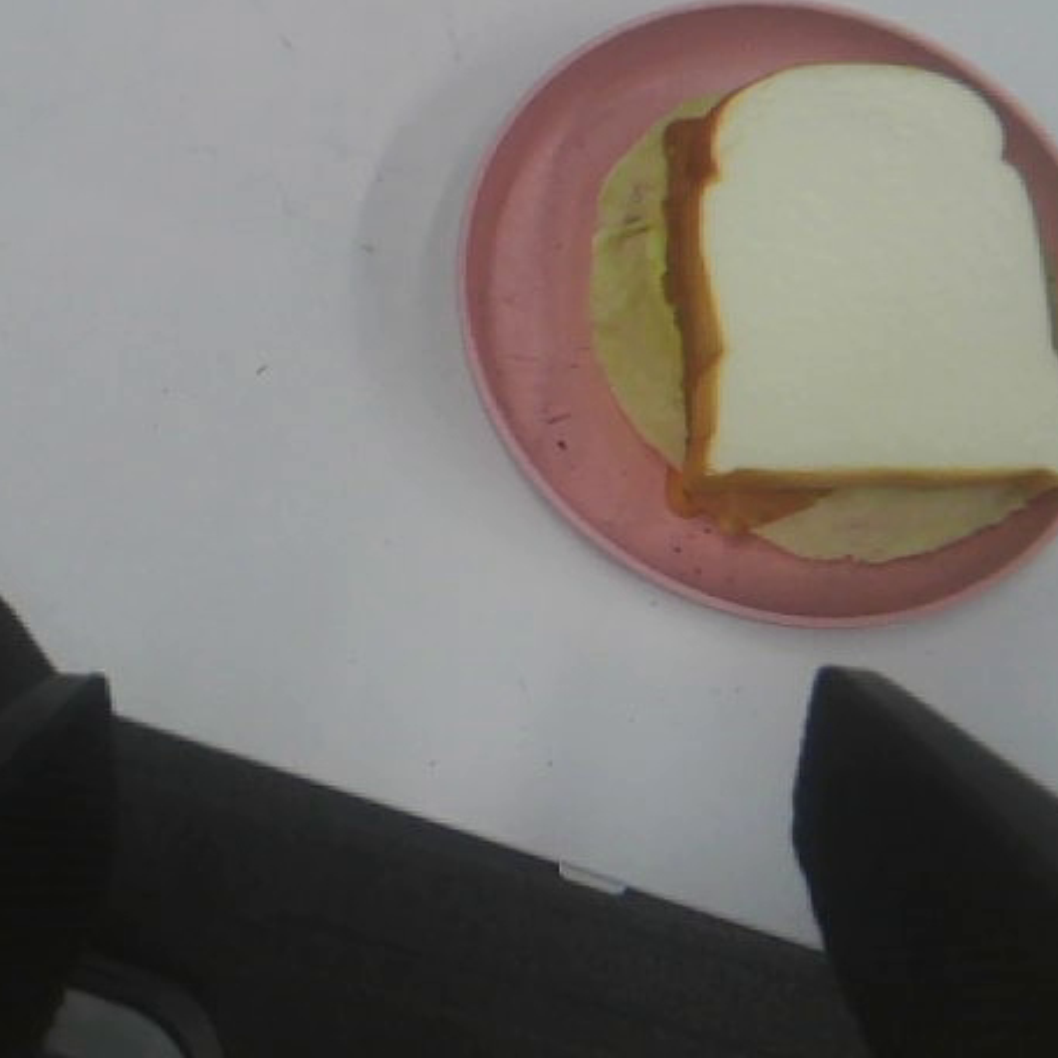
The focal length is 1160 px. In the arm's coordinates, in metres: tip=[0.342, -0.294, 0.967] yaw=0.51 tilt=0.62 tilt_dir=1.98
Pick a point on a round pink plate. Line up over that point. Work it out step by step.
Round pink plate: pixel (560, 422)
Going straight down, the gripper lands at: (382, 752)
Gap right in the picture ≈ 0.054 m
Gap up in the picture ≈ 0.100 m
Picture right, in the arm's axes = (cos(yaw), sin(yaw)) = (cos(0.51), sin(0.51)) = (0.873, 0.488)
Picture up, in the arm's axes = (-sin(yaw), cos(yaw)) = (-0.488, 0.873)
Move = gap right · picture right + gap up · picture up = 0.054 · (0.873, 0.488) + 0.100 · (-0.488, 0.873) = (-0.002, 0.114) m
New position = tip + move = (0.342, -0.294) + (-0.002, 0.114) = (0.340, -0.180) m
Length of the move = √((-0.002)² + 0.114²) = 0.114 m
Already lined up (within 0.02 m)? 0.114 ≥ 0.02, so no
